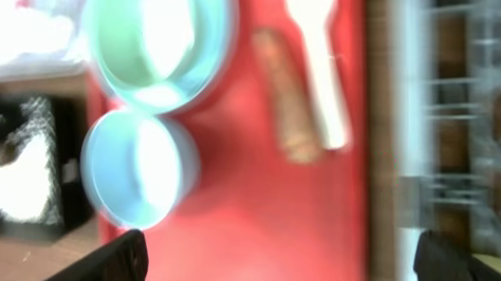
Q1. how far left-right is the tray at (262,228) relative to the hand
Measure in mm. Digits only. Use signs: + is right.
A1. -19

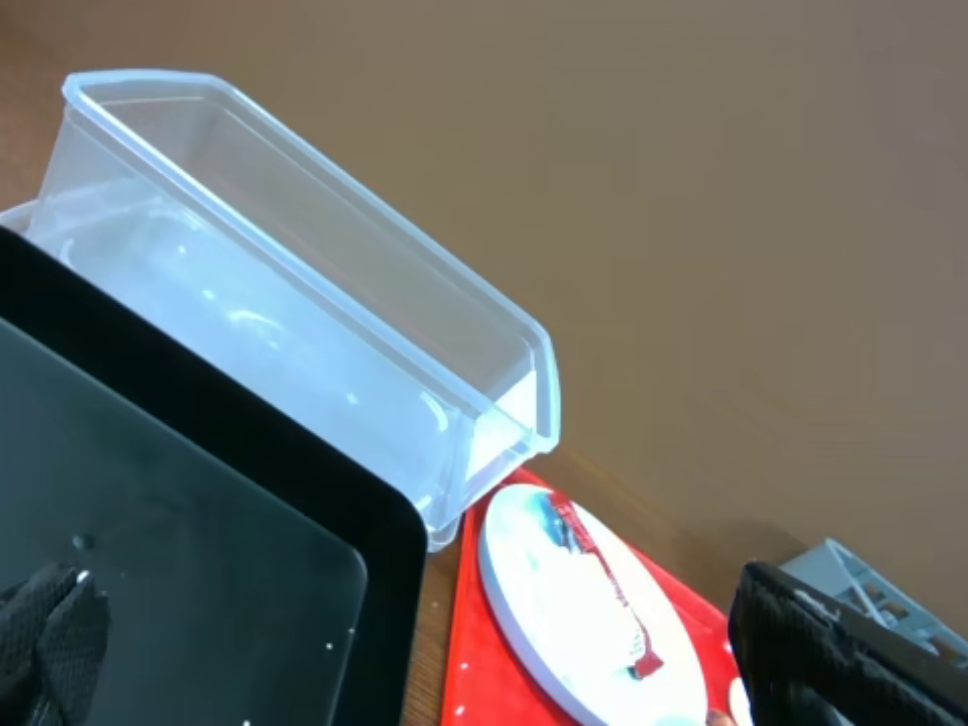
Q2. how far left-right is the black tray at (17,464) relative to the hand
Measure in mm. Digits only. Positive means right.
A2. -163

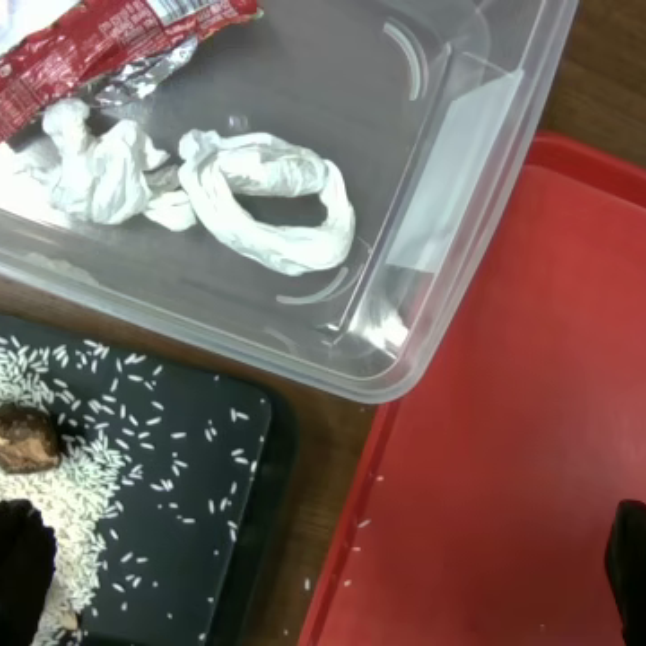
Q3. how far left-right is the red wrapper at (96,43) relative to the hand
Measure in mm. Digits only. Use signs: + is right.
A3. -104

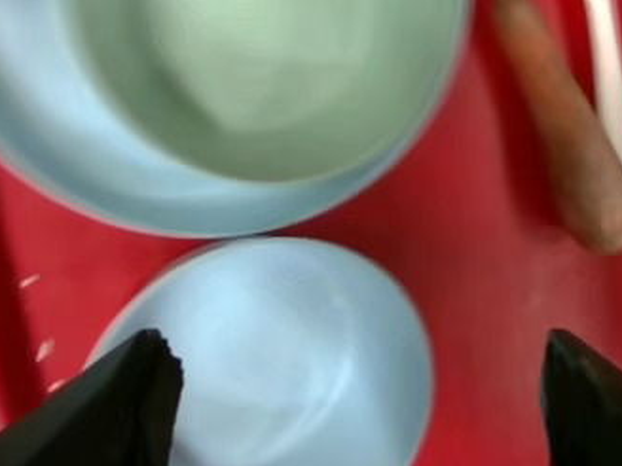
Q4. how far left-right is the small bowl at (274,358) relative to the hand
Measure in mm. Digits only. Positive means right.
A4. -36

